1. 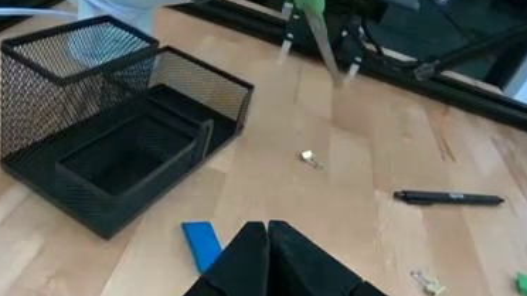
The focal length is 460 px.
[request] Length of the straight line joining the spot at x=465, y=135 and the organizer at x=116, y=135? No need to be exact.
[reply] 19 inches
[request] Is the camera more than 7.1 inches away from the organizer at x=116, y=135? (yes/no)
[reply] Yes
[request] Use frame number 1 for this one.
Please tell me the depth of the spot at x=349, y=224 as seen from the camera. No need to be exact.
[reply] 16 inches
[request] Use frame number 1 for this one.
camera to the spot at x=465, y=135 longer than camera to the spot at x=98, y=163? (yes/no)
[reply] Yes
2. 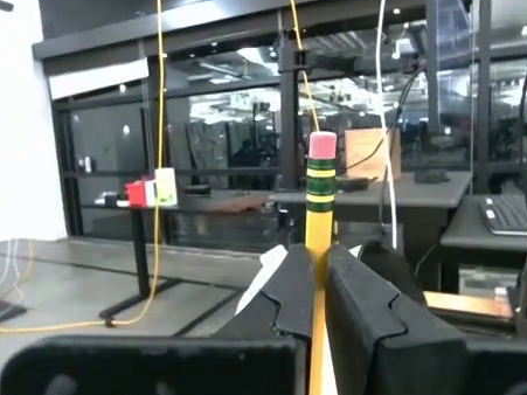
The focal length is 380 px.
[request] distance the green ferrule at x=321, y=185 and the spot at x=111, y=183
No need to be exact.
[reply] 185 inches
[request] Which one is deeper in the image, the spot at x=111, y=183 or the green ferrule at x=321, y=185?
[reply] The spot at x=111, y=183
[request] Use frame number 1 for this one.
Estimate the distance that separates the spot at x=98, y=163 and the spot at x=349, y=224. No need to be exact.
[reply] 8 inches
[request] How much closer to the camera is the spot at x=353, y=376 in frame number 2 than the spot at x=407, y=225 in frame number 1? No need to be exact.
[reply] 14 inches
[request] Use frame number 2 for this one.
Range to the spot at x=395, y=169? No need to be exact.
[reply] 45 inches
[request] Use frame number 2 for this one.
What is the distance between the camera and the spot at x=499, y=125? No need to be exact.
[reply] 115 inches
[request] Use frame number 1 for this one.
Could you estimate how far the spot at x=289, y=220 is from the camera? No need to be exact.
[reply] 15 inches
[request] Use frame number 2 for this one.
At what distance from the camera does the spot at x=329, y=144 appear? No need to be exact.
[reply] 4 inches
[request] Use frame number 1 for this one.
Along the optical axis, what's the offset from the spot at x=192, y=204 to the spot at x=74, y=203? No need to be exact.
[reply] -2 inches
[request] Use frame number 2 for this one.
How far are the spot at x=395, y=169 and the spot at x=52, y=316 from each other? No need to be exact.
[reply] 99 inches
